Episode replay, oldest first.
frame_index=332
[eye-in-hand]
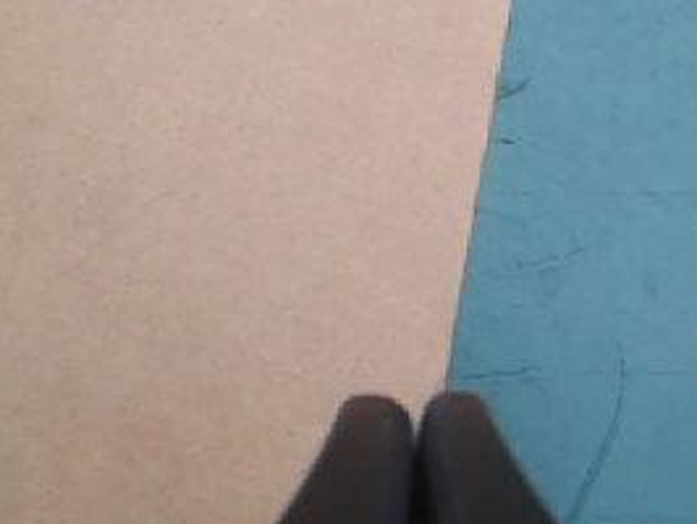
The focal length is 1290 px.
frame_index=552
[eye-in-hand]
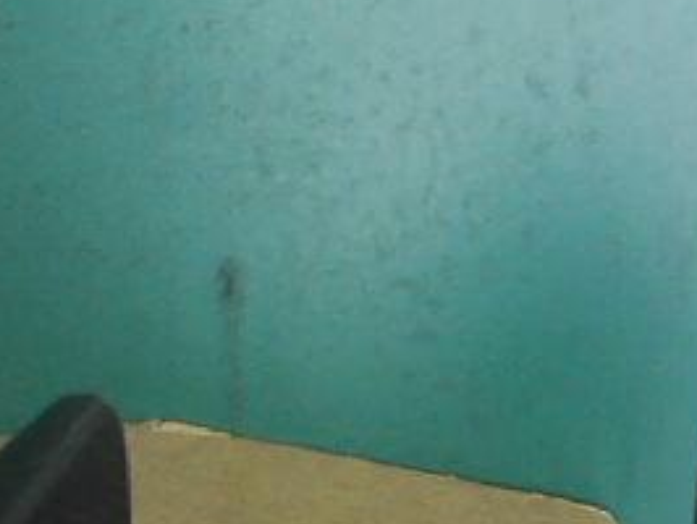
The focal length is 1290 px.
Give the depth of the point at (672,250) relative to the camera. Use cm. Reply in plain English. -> It's 27.4 centimeters away.
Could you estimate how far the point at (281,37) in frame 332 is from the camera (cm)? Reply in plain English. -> Around 25.4 centimeters.
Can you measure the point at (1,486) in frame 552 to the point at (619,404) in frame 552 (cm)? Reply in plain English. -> I get 19.5 centimeters.
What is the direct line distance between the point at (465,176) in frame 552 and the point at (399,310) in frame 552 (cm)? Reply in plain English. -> Estimated: 3.3 centimeters.
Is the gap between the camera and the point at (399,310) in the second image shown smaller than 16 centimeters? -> Nope.
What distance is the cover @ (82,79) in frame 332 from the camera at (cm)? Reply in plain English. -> About 25.1 centimeters from the camera.
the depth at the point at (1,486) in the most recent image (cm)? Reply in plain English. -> I'd estimate 10.2 centimeters.
